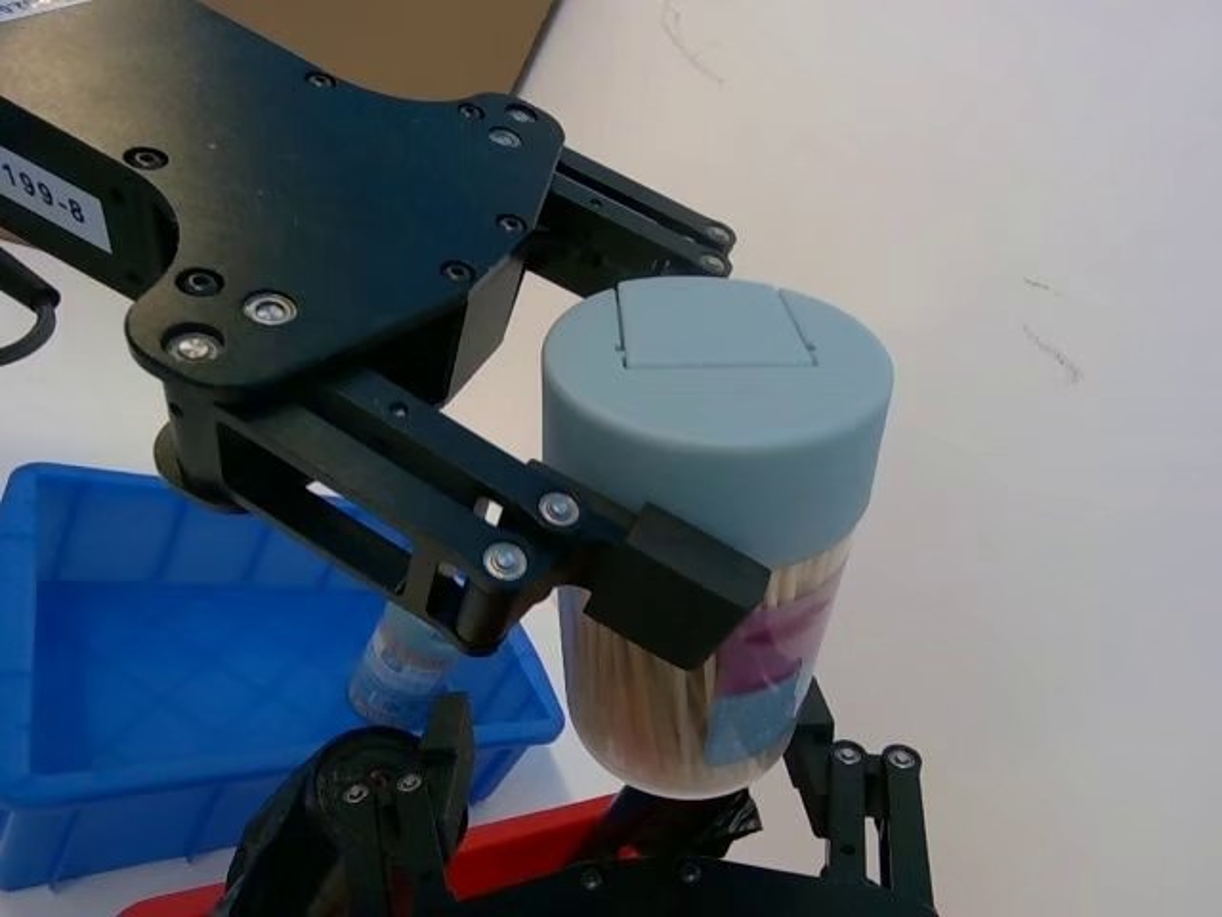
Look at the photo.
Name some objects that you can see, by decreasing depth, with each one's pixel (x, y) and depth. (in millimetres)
brown cardboard box: [403, 48], 656 mm
clear plastic bottle: [405, 661], 395 mm
blue plastic bin: [167, 661], 371 mm
red plastic object: [505, 853], 323 mm

